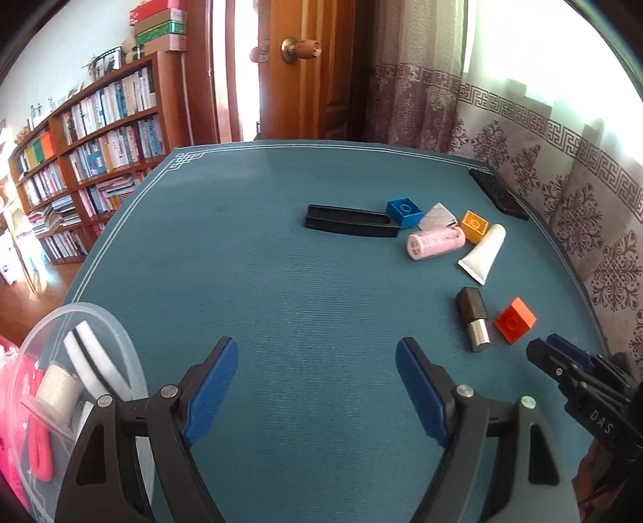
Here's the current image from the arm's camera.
The z-distance from the camera to pixel (156, 249) is 242 mm.
The camera is separated from pixel (293, 270) by 227 mm.
Pixel (230, 279) is at a depth of 217 mm.
The distance from the camera to pixel (457, 388) comes out to 71 mm.
Of pixel (282, 365) and pixel (279, 115), the one farther from the camera is pixel (279, 115).
